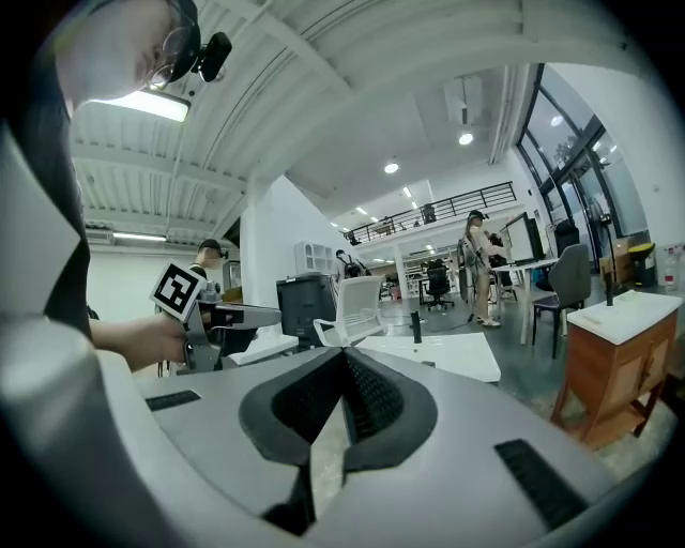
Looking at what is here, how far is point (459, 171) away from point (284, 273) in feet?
23.44

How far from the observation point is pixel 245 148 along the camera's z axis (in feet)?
5.11

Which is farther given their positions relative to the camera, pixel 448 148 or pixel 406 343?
pixel 448 148

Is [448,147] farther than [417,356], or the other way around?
[448,147]

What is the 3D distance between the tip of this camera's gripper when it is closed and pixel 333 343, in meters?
1.32

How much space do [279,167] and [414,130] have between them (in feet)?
14.52

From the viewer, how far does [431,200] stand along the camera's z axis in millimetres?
5750

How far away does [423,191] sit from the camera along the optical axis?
19.253ft

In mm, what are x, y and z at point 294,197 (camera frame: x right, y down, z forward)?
(-1159, -1673, 3565)

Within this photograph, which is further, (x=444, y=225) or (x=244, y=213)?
(x=444, y=225)

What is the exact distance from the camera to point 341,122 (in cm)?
130.0

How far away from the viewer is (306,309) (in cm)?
173.4

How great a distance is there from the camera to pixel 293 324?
1.79m

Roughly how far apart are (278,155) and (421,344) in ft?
7.40

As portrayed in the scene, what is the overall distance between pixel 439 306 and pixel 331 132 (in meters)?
4.07

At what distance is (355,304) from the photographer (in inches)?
51.24

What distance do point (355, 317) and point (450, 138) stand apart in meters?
6.36

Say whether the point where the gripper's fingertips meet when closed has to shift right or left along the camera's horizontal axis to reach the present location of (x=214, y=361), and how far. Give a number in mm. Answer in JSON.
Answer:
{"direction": "left", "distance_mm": 185}

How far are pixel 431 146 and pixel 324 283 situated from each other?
5.89m

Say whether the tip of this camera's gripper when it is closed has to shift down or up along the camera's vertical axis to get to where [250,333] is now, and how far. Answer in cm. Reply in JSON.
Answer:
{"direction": "down", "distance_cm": 5.0}

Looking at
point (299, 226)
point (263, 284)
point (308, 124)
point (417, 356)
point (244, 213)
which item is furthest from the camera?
point (299, 226)

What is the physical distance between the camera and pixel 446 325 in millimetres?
2211

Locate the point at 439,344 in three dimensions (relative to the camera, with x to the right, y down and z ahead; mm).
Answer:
(503, 400, 737)

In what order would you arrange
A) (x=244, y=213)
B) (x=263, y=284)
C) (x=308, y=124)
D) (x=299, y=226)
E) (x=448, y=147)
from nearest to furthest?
1. (x=308, y=124)
2. (x=263, y=284)
3. (x=244, y=213)
4. (x=299, y=226)
5. (x=448, y=147)

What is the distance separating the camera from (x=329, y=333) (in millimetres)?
1402

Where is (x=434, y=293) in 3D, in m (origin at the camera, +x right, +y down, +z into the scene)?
(2.166, 0.616, 3.585)

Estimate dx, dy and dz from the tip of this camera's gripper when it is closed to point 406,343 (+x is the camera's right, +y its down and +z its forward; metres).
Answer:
(0.367, 0.380, 0.748)
